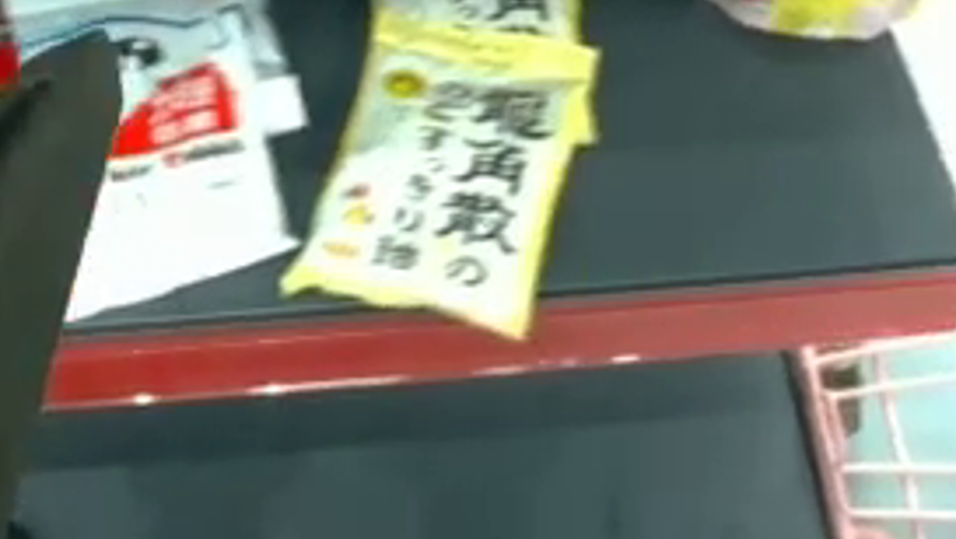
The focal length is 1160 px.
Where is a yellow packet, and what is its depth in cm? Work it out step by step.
Pixel: (425, 239)
Endpoints: (339, 144), (553, 199)
Apparent size = √((553 − 339)² + (199 − 144)²) = 221 px
Physical size ≈ 12.5 cm
Depth = focal length × physical size / apparent size = 1160 × 12.5 / 221 = 65.6 cm
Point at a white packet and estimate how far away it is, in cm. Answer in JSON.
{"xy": [194, 222], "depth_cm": 63.1}
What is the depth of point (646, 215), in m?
0.66
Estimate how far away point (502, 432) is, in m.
0.99
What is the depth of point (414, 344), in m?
0.62
